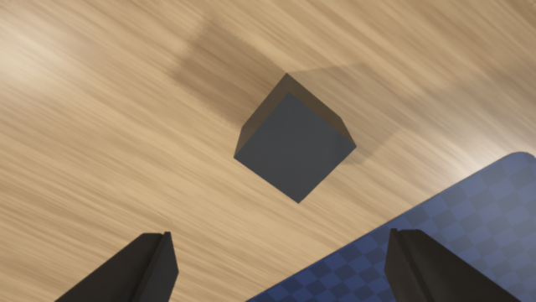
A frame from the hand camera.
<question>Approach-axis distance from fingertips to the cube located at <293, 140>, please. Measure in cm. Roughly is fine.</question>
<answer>about 7 centimetres</answer>
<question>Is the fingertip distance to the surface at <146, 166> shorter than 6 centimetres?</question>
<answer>no</answer>
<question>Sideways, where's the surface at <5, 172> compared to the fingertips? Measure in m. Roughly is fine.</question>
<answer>left: 0.19 metres</answer>
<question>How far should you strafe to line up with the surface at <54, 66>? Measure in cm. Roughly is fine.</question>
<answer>left: 14 centimetres</answer>
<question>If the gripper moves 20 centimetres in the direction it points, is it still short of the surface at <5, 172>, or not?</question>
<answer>no</answer>
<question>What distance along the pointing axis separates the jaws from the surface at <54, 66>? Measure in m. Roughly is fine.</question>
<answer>about 0.11 metres</answer>
